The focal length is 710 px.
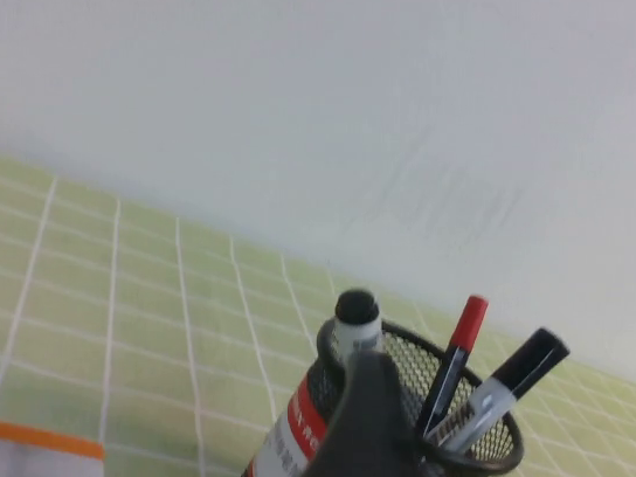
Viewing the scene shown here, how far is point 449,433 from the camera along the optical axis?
29.2 cm

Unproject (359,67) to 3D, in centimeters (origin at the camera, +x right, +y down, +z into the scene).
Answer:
(3.3, -13.5, 56.4)

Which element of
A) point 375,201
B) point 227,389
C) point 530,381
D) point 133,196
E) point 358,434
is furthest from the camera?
point 375,201

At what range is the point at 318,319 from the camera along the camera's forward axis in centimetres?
53.9

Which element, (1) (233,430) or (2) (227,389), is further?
(2) (227,389)

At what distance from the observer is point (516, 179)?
644 millimetres

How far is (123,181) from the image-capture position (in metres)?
0.565

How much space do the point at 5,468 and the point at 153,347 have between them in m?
0.209

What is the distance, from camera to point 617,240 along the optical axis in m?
0.701

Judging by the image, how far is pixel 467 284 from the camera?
2.256 ft

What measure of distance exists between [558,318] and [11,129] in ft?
1.777

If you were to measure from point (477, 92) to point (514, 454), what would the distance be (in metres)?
0.381

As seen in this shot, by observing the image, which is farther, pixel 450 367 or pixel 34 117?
pixel 34 117

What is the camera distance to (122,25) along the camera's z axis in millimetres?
512

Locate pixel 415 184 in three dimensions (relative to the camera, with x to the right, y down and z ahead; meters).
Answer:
(0.086, -0.048, 0.625)

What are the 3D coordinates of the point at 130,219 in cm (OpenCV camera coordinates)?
(-14.3, -1.5, 53.7)

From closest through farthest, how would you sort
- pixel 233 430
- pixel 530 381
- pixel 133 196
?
pixel 530 381, pixel 233 430, pixel 133 196

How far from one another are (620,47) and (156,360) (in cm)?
46.4

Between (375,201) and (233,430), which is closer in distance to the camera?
(233,430)

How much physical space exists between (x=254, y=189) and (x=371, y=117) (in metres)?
0.114

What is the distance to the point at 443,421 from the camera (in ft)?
0.988

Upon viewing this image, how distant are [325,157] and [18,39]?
0.811ft

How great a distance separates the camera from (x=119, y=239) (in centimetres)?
50.2
